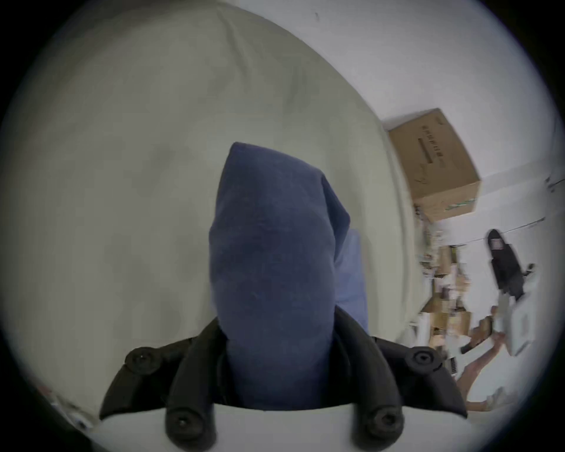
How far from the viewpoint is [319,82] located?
0.35m

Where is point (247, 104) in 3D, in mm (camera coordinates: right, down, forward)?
(-44, -150, 168)

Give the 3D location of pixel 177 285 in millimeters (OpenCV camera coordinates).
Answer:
(-75, 42, 100)

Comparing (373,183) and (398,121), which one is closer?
(373,183)

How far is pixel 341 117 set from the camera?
0.35m

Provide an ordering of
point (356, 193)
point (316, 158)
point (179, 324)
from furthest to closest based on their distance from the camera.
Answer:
point (356, 193), point (316, 158), point (179, 324)

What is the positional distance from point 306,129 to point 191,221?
0.22 metres

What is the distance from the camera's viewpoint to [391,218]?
0.40 m

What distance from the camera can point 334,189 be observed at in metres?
0.24

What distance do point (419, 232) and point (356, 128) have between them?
0.67m

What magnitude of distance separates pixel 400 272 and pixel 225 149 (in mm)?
494

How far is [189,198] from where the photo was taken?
116mm

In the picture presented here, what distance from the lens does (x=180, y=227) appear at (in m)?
0.11

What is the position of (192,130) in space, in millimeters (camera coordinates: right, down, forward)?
(-83, -88, 123)

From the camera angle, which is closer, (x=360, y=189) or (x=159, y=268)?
(x=159, y=268)

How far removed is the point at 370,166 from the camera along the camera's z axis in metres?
0.38

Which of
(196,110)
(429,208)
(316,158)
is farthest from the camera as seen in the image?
(429,208)

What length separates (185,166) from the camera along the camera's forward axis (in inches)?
4.59

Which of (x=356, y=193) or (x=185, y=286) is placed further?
(x=356, y=193)

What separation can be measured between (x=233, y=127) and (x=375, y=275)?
1.060ft

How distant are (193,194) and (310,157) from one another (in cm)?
16.6

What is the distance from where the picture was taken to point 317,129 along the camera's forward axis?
0.25 metres

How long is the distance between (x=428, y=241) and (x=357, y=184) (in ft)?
2.61
